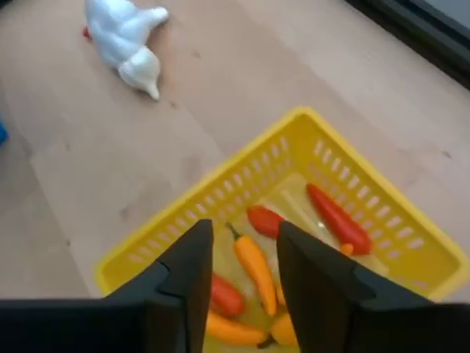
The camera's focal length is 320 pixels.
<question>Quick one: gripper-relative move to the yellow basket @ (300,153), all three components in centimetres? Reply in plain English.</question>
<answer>Getting the fingertips onto the yellow basket @ (300,153) requires moving 4.1 cm right, 0.1 cm up and 9.5 cm forward.</answer>
